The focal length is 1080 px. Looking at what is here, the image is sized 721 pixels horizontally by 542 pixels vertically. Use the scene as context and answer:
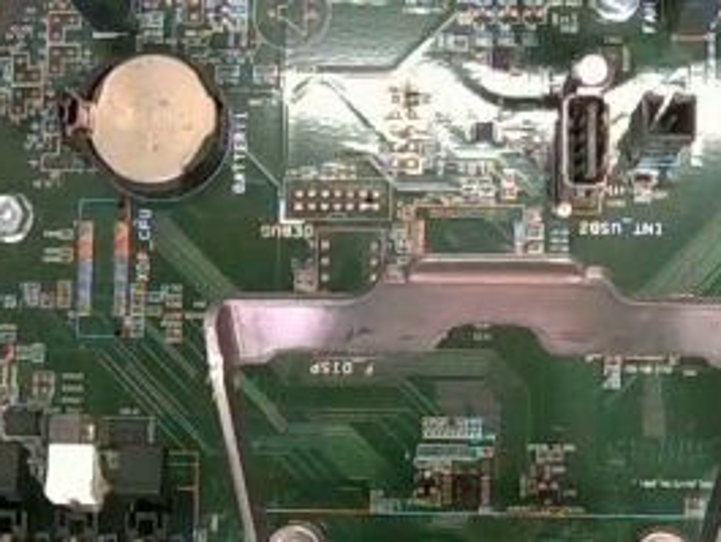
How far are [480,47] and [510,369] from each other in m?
0.050

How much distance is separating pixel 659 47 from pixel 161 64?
0.076 metres

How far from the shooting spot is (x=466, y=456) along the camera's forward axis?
162 millimetres

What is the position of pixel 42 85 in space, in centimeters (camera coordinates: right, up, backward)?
(-5.0, 2.9, -17.8)

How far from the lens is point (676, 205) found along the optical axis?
167mm

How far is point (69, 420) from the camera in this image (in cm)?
16.5

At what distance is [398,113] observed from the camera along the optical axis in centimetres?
17.3

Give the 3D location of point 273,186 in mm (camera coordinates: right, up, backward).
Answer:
(-13, 13, -172)

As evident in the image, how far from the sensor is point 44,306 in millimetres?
172

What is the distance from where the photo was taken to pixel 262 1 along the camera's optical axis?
178 mm

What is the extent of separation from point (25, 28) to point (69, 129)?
22mm

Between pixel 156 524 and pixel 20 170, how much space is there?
6.1 centimetres

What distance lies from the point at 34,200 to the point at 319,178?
0.045m

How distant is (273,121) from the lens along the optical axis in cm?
17.4

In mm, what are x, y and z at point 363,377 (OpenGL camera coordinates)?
(1, -16, -166)

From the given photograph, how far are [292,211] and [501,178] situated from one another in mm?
33

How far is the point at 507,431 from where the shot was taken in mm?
162

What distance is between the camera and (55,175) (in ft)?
0.575
